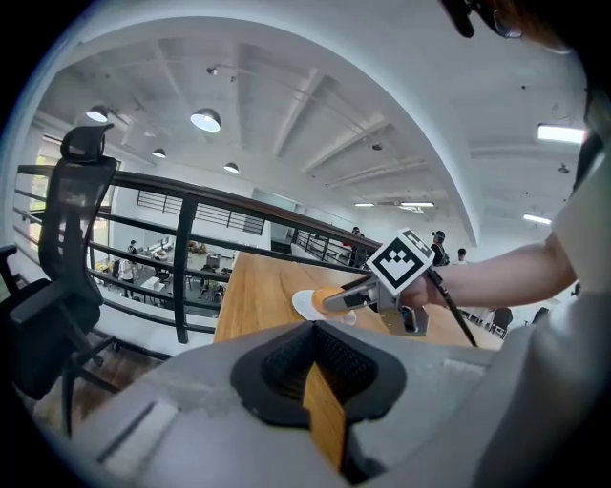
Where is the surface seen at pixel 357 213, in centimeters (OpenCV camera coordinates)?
(237.1, -153.6, 649.4)

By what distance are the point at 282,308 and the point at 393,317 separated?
0.705ft

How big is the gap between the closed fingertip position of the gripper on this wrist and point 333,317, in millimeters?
207

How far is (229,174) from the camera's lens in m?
4.984

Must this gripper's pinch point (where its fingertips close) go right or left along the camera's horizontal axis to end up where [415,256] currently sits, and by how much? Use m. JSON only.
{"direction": "right", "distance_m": 0.135}

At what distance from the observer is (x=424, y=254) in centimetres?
16.1

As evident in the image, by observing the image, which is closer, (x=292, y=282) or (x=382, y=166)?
(x=292, y=282)

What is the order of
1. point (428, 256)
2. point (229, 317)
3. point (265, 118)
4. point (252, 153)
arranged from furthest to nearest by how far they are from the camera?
1. point (252, 153)
2. point (265, 118)
3. point (229, 317)
4. point (428, 256)

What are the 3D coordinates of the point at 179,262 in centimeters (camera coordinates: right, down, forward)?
(-62.1, 8.3, 56.0)

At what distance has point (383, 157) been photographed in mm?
3343

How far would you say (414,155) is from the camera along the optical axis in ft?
8.819

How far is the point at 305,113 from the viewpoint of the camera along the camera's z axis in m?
2.833

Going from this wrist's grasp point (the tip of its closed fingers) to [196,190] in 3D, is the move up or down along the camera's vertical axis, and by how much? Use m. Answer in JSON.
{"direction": "up", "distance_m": 0.298}

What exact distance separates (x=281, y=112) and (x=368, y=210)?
4951 millimetres

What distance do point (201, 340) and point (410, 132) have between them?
2.351m

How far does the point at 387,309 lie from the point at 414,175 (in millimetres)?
4741

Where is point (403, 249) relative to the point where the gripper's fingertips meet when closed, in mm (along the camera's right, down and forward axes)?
(123, -48, 65)

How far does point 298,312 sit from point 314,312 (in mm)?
39

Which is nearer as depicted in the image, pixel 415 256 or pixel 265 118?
pixel 415 256

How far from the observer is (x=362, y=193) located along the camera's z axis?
18.736 feet

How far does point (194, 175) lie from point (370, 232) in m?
7.451

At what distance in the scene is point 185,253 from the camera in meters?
0.577

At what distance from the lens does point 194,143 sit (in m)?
3.932

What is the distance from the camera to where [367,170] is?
4.166 metres

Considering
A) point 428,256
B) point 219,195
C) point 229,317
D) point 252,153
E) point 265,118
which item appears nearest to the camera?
point 428,256

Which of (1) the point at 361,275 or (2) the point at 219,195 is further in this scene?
(1) the point at 361,275

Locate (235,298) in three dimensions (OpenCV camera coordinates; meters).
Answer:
(-0.146, 0.109, 0.266)
